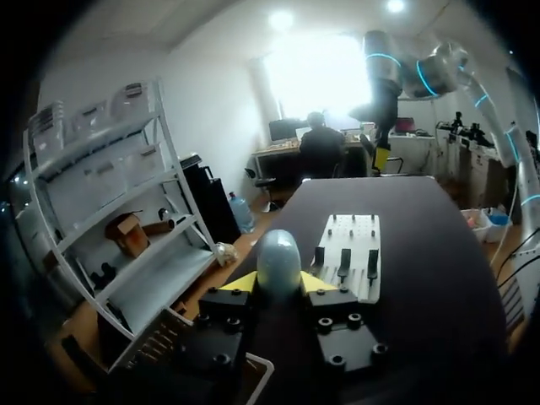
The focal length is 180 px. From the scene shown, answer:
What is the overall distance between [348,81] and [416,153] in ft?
4.704

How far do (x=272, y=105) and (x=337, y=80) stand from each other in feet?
3.946

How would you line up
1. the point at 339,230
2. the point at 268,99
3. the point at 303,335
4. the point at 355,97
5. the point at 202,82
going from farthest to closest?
the point at 268,99
the point at 355,97
the point at 202,82
the point at 339,230
the point at 303,335

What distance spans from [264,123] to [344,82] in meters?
1.525

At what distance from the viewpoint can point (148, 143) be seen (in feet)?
4.208

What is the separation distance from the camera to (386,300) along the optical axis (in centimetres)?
24.8

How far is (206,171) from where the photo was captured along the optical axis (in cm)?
171.6

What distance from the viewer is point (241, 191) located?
248.4 centimetres

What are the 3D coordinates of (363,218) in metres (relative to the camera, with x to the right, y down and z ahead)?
(0.253, 0.037, 0.486)

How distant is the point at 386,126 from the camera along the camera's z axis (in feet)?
0.947

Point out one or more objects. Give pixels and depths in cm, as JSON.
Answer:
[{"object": "case", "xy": [278, 261], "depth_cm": 9.2}]

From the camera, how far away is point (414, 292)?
233 mm

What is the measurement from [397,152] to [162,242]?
8.806ft

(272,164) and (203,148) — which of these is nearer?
(203,148)

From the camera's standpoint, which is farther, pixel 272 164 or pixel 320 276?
pixel 272 164

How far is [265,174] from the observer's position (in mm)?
2839

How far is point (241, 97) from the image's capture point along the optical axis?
7.651 feet

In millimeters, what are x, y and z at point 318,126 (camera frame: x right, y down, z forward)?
(441, -876, 1765)
